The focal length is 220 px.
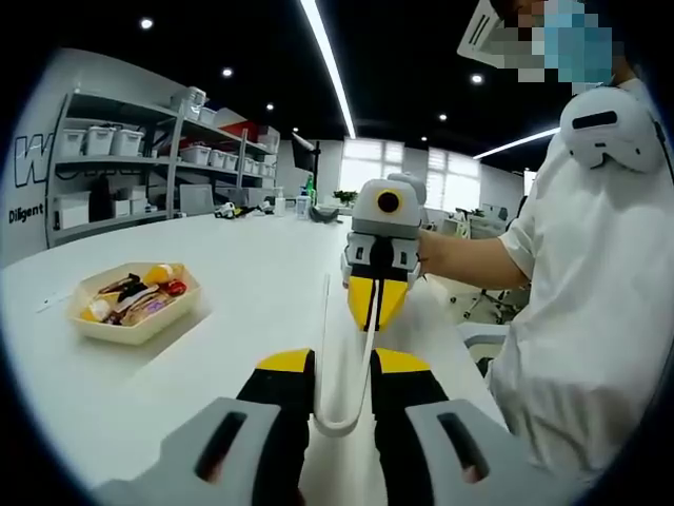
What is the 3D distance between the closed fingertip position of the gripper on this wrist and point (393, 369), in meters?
0.044

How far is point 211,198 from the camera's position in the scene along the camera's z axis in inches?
94.36

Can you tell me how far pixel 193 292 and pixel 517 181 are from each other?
7327 millimetres

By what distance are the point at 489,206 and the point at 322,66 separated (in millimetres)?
5269

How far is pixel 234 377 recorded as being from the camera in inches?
5.77

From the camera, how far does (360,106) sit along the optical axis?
12.170ft

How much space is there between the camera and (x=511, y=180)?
4817mm

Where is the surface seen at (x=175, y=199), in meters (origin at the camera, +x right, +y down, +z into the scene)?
(-1.909, -0.604, 1.975)

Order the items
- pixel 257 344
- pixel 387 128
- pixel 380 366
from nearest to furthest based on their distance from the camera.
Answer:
pixel 380 366 → pixel 257 344 → pixel 387 128

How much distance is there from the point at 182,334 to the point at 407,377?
223mm

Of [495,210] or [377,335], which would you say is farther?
[495,210]

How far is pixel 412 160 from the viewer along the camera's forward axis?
521.3 cm

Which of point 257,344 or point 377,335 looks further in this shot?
point 377,335

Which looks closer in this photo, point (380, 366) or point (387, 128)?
point (380, 366)

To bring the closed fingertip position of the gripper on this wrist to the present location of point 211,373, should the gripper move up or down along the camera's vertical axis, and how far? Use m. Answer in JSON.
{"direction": "down", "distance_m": 0.051}

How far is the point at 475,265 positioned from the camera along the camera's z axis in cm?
32.2

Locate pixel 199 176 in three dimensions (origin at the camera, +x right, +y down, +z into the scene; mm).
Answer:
(-2091, -1115, 2647)

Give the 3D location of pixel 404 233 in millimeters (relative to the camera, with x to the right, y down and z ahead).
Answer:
(72, -22, 248)

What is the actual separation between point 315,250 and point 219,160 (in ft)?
9.667

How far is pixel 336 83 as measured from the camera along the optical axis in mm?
2478

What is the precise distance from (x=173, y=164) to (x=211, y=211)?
0.820 metres

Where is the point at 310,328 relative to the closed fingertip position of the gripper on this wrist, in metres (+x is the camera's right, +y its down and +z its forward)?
(-0.033, 0.035, 0.117)

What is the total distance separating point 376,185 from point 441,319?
20.1 centimetres

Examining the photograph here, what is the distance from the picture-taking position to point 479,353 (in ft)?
1.258

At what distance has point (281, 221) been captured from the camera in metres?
1.130

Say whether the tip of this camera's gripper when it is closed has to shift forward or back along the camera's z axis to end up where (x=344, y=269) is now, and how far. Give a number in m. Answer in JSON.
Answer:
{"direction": "forward", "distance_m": 0.086}

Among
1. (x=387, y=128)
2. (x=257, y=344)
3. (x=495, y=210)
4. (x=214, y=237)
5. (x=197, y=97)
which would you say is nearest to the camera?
(x=257, y=344)
